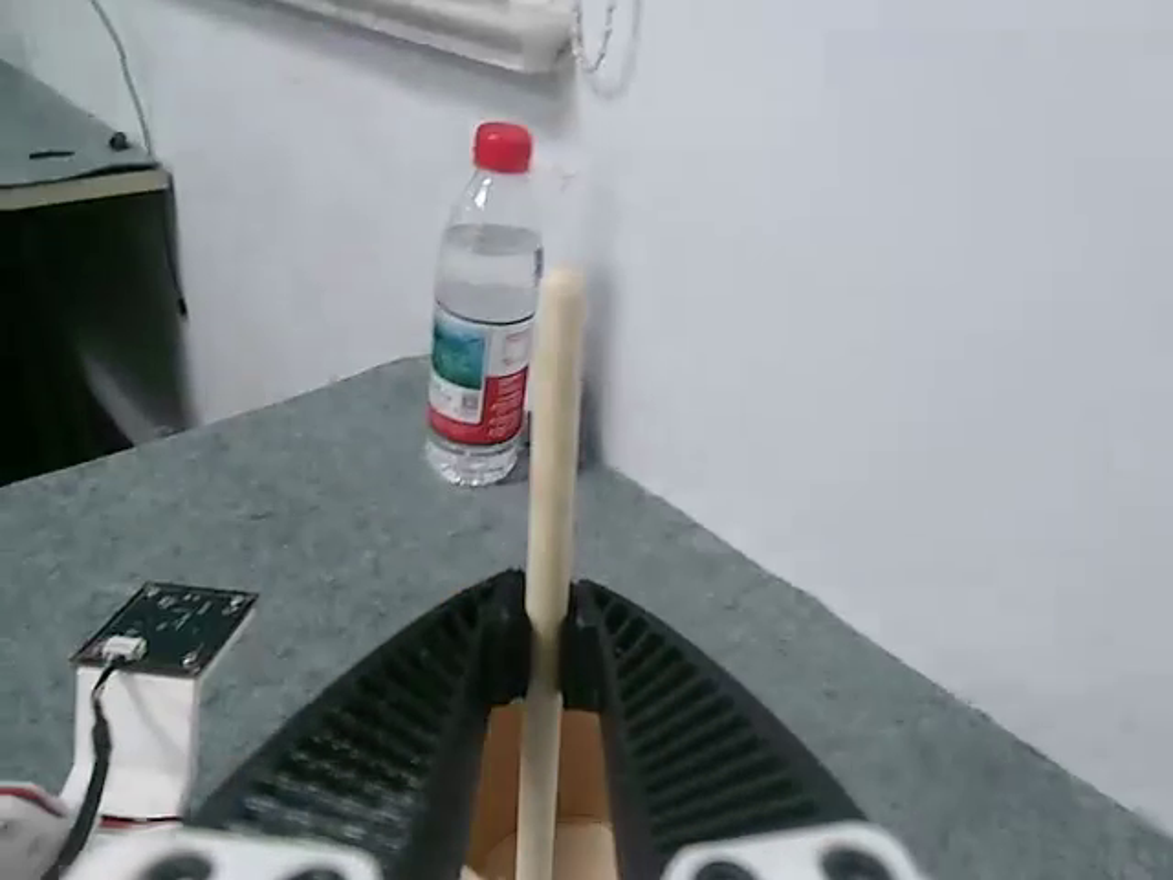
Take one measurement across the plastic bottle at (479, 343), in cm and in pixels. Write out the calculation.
Real size ≈ 22.3 cm
Edge pixels: (463, 485), (506, 122)
Apparent size = √((506 - 463)² + (485 - 122)²) = 366 px
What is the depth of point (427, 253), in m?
0.623
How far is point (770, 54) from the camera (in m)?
0.392
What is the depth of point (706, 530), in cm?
53.0
